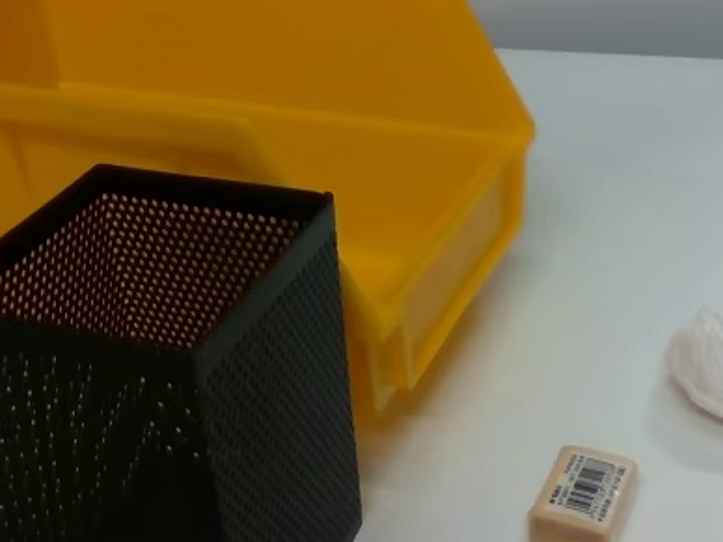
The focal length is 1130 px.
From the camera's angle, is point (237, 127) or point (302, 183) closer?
point (237, 127)

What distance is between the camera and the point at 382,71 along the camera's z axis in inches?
16.49

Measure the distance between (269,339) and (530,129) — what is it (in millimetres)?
190

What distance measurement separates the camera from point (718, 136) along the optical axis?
535 millimetres

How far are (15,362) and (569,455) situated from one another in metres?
0.166

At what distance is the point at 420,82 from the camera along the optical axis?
1.361 feet

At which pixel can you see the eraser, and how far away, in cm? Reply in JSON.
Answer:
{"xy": [582, 501], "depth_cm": 31.8}

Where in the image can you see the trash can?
(196, 99)

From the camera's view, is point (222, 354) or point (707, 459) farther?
point (707, 459)

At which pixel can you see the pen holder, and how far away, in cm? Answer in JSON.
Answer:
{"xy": [159, 433], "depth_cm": 23.8}

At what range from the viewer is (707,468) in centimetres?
34.5

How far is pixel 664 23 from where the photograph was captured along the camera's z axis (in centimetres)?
66.7

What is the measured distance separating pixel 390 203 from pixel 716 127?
7.54 inches

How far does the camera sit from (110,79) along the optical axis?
47.4 centimetres

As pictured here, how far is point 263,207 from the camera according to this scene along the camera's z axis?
28.6 centimetres

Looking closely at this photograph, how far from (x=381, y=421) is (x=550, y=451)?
2.19 inches

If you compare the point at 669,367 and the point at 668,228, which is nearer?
the point at 669,367

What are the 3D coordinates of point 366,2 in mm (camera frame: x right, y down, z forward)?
(2, -96, 408)

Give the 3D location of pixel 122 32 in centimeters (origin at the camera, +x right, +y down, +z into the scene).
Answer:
(-9.8, -9.8, 46.1)

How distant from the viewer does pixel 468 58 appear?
403 mm
